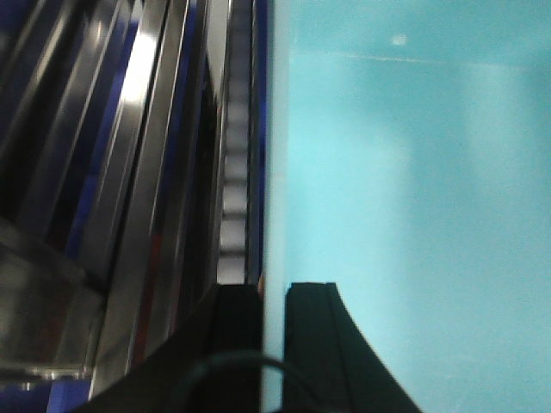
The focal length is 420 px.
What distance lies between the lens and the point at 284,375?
7.7 centimetres

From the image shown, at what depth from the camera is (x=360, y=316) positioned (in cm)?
19.9

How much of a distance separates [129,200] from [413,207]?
0.818ft

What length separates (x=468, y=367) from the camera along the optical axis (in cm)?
19.4

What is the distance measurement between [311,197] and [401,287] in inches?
2.38

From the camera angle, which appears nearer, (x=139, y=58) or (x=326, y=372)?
(x=326, y=372)

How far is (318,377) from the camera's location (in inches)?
2.98

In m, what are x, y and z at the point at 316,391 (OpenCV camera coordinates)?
(0.009, 0.035, 0.073)

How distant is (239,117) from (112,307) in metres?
0.23

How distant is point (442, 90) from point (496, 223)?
71 mm

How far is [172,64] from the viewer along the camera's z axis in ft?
1.46

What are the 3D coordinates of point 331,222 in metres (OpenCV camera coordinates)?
(0.032, 0.017, 0.210)

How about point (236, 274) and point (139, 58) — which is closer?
point (236, 274)

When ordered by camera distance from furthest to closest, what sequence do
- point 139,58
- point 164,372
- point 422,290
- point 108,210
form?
point 139,58, point 108,210, point 422,290, point 164,372

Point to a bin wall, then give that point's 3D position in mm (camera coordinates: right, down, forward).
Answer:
[404,172], at (68, -8, 208)

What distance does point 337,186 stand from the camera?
0.21 metres

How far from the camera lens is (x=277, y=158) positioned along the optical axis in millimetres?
113

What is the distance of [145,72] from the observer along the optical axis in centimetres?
44.2
